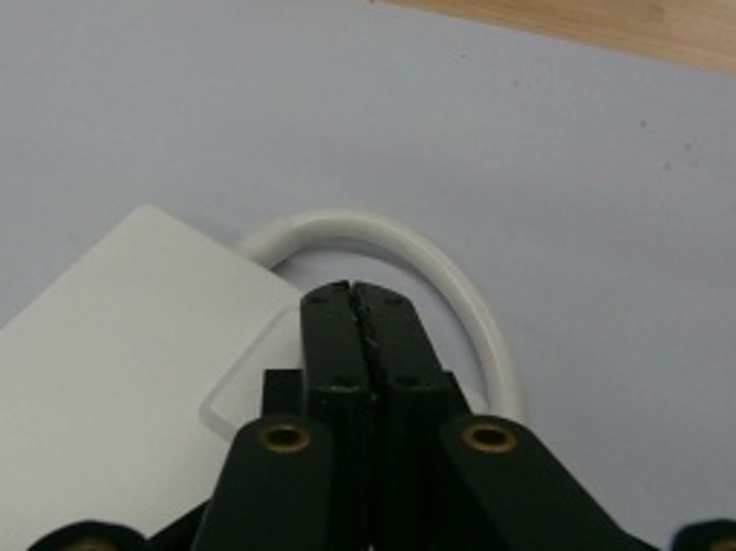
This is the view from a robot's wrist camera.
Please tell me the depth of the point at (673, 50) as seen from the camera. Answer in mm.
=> 260 millimetres
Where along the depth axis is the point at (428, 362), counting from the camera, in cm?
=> 8.3 centimetres
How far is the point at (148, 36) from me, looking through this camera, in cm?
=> 20.8 centimetres
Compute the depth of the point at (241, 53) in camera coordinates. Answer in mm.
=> 206 millimetres
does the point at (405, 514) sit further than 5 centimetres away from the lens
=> yes
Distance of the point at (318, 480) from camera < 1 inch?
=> no
